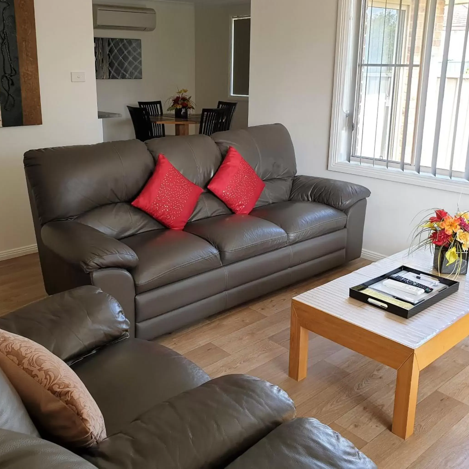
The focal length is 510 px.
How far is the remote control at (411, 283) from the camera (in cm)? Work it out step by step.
Opposite edges: (390, 275), (432, 291)
True size parallel to the image plane ≈ 21.2 cm
Apparent size = √((432 − 390)² + (291 − 275)²) = 45 px
Distance = focal length × true size ÷ apparent size = 510 × 21.2 ÷ 45 = 240.3 cm
